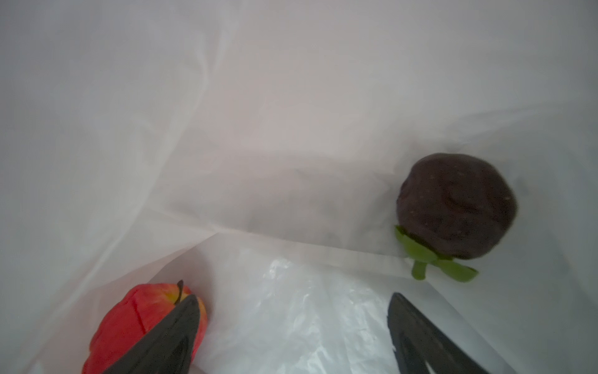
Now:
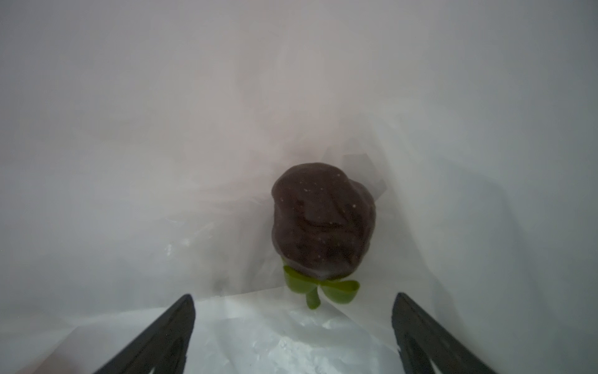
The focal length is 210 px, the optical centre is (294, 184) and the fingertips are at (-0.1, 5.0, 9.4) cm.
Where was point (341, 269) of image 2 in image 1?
[476, 248]
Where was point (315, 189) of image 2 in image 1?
[470, 175]
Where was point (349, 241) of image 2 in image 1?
[492, 227]
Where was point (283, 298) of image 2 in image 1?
[383, 264]
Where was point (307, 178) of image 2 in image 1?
[462, 164]
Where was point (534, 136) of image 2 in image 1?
out of view
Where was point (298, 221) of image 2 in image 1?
[444, 198]
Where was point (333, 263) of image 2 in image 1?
[471, 241]
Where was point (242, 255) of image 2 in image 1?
[351, 218]
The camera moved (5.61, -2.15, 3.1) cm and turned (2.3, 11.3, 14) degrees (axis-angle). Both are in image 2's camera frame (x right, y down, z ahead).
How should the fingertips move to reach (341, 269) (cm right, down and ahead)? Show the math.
Match in image 1: (476, 248)
Lens distortion: small
With the camera's turn undone = (476, 248) rotated by (-2.3, -11.3, -14) degrees = (424, 212)
Shift in x = 424 - 341 = 83 px
Pixels from centre = 424 - 294 = 130 px
Depth = (focal length · move right - pixels from centre · move ahead) / shift = (210 · 5.61 - 130 · 3.1) / 83 = (1178.1 - 403) / 83 = 775.1 / 83 = 9.3 cm
Right of the camera ≈ 2.1 cm
Down from the camera ≈ 3.5 cm
Offset = (right, down, depth) - fingertips = (2.1, 3.5, 9.3) - (-0.1, 5.0, 9.4) = (2.2, -1.5, -0.1) cm
Between the fingers? maybe
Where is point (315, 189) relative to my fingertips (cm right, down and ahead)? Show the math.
Match in image 1: (470, 175)
Lens distortion: small
With the camera's turn undone = (470, 175) rotated by (-2.3, -11.3, -14) degrees = (403, 152)
Shift in x = 403 - 315 = 88 px
Pixels from centre = 403 - 294 = 109 px
Depth = (focal length · move right - pixels from centre · move ahead) / shift = (210 · 5.61 - 109 · 3.1) / 88 = (1178.1 - 337.9) / 88 = 840.2 / 88 = 9.5 cm
Right of the camera = (x - centre x) · depth / focal length = (315 - 294) · 9.5 / 210 = 0.9 cm
Down from the camera = (y - centre y) · depth / focal length = (189 - 184) · 9.5 / 210 = 0.2 cm
Offset = (right, down, depth) - fingertips = (0.9, 0.2, 9.5) - (-0.1, 5.0, 9.4) = (1.0, -4.8, 0.1) cm
Between the fingers? no
